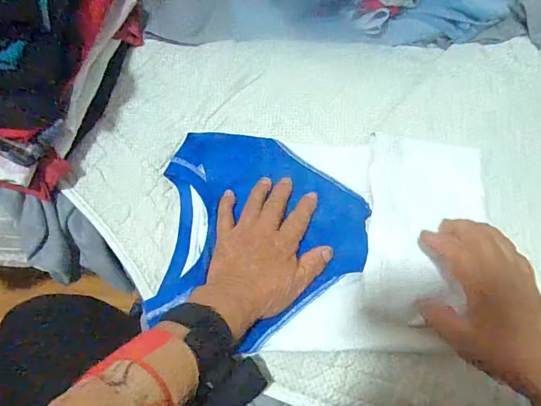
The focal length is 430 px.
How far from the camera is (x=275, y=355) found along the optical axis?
1.252ft

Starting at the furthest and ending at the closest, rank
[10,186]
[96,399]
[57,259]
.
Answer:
[57,259], [10,186], [96,399]

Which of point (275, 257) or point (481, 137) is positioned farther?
point (481, 137)

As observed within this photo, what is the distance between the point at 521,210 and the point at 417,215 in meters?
0.116

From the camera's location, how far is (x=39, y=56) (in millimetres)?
411

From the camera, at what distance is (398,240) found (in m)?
0.422

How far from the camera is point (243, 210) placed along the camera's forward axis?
1.436 ft

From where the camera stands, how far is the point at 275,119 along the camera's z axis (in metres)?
0.516

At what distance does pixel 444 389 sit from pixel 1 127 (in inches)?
19.06

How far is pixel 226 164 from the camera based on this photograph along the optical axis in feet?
1.538

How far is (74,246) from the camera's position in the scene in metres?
0.504

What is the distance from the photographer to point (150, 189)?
1.602 feet

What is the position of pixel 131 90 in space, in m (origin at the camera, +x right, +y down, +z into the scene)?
(-0.179, -0.145, 0.545)

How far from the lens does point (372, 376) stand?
38.4cm

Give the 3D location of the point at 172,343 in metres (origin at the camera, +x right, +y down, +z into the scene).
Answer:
(-0.070, 0.100, 0.301)

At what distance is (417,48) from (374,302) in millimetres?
332

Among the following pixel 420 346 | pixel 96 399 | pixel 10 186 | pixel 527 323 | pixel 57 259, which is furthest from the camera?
pixel 57 259

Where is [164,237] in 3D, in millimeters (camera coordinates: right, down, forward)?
(-118, 38, 475)

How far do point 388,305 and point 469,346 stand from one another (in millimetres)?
79

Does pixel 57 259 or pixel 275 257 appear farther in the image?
pixel 57 259

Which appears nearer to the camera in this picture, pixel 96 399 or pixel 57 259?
pixel 96 399

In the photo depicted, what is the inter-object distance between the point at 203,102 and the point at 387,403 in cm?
38.7

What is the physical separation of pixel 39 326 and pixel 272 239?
0.238 meters
